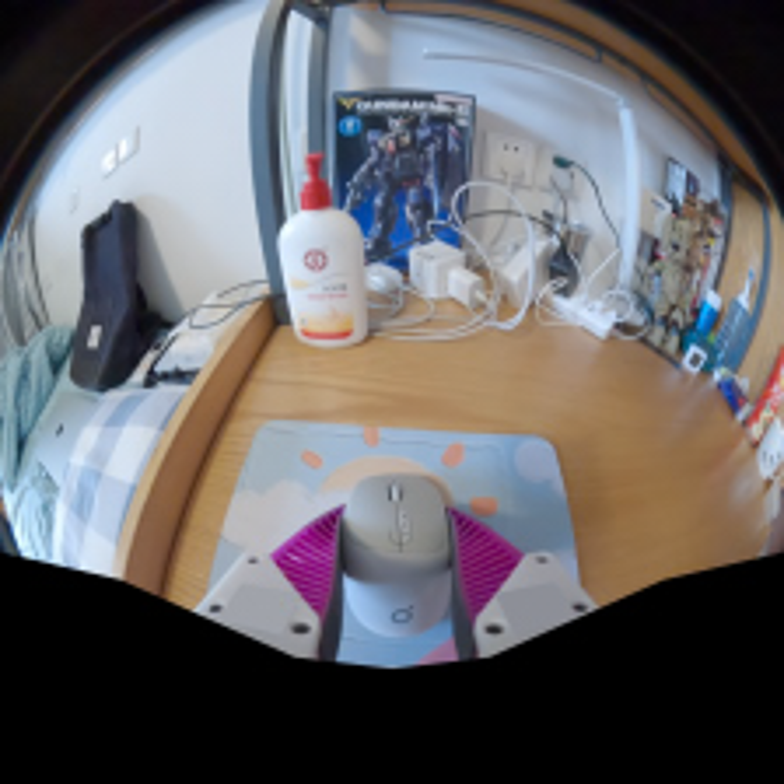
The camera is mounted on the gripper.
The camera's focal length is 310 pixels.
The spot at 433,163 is eighteen centimetres above the table.
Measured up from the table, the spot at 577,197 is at seventeen centimetres.
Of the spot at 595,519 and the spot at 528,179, the spot at 528,179 is higher.
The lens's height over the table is twenty-one centimetres.
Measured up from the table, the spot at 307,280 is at nine centimetres.
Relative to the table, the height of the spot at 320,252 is eleven centimetres.
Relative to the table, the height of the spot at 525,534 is zero centimetres.
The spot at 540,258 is nine centimetres above the table.
